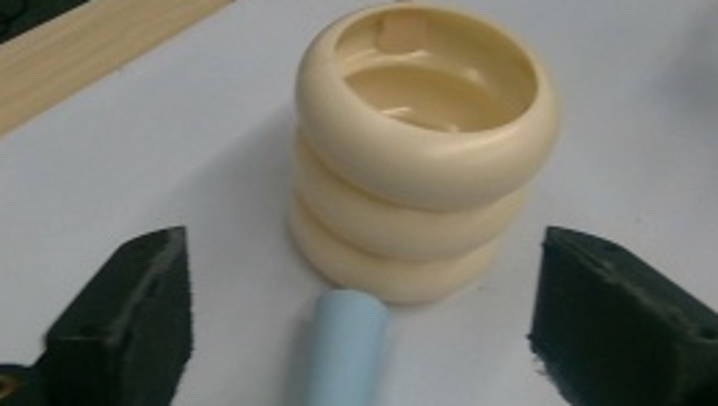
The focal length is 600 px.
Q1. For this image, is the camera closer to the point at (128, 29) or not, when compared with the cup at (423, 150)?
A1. No

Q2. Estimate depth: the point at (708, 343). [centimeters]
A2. 6.9 cm

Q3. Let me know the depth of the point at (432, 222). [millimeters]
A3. 230 mm

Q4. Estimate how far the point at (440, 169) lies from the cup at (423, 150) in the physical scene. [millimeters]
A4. 9 mm

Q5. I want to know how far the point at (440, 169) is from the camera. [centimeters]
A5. 20.8 cm

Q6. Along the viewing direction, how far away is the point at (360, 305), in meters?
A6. 0.239 m

